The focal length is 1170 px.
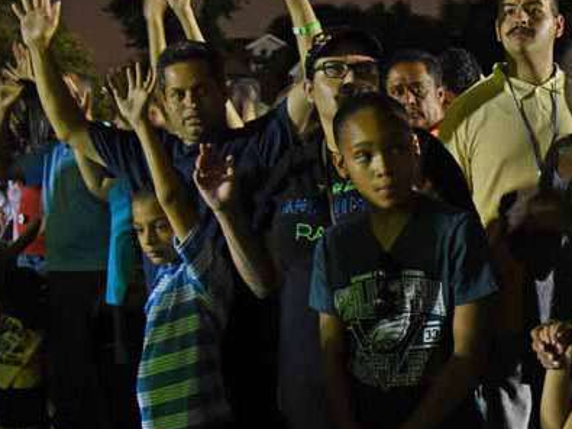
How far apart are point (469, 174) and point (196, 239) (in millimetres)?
1121

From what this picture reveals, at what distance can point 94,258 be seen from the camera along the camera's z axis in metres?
6.12

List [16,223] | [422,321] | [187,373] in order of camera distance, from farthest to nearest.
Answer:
[16,223], [187,373], [422,321]

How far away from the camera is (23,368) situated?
687cm

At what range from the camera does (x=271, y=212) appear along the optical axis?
3.97 m

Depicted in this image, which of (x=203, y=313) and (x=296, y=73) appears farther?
(x=296, y=73)

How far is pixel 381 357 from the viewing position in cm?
328

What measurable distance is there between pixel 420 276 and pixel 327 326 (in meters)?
0.30

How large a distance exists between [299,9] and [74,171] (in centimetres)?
192

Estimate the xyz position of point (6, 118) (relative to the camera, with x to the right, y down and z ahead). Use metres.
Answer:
(-1.65, -0.58, 7.47)

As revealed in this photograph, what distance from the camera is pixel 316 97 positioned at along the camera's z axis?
406 centimetres

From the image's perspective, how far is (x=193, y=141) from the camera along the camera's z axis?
167 inches

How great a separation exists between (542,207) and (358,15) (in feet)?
94.8

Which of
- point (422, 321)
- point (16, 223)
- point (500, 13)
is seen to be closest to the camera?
point (422, 321)

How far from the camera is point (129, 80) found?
408 centimetres

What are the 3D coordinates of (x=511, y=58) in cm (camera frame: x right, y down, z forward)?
(88, -61, 454)

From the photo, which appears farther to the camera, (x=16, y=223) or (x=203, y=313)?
(x=16, y=223)

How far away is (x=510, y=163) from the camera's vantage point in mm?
4289

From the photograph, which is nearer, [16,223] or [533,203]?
[533,203]

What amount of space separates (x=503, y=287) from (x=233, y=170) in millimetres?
984

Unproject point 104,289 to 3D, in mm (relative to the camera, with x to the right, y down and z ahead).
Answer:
(-899, 380, 6193)

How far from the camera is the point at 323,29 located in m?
4.46

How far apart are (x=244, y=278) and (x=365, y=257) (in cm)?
69
